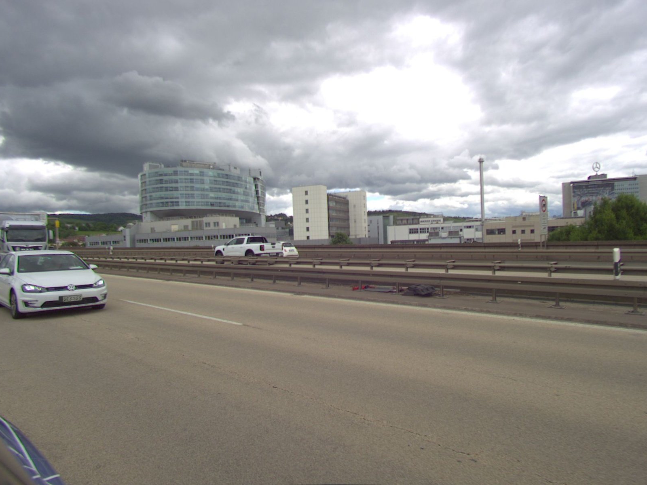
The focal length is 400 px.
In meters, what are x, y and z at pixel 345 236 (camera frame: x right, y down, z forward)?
(4.31, -1.16, 79.66)

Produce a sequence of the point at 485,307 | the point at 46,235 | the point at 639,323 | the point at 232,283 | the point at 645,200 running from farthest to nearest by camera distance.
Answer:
the point at 46,235
the point at 645,200
the point at 232,283
the point at 485,307
the point at 639,323

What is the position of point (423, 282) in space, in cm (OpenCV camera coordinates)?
(252, 97, 1002)

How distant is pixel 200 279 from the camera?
56.7ft

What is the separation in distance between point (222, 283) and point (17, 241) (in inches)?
860

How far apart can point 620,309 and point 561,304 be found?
1.03m

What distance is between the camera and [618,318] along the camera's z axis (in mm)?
6933

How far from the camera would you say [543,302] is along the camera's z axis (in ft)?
28.1

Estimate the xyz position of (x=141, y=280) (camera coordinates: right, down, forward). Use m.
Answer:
(-8.26, 1.67, 18.70)

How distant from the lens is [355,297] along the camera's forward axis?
10.8 metres

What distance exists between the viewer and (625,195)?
89.3 ft

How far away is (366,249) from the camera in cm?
3103

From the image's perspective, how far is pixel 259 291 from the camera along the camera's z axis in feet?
43.0

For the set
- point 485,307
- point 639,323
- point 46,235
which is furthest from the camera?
point 46,235

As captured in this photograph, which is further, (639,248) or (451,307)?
(639,248)

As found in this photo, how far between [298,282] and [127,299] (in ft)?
16.9

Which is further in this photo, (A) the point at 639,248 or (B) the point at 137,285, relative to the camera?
(A) the point at 639,248

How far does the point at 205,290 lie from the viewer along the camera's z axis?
13.7m

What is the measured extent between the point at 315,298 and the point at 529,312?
17.7 ft

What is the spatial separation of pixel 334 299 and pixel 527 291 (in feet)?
15.6

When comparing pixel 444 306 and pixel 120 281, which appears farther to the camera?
pixel 120 281

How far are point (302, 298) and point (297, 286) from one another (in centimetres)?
215

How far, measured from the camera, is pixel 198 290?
1365 centimetres
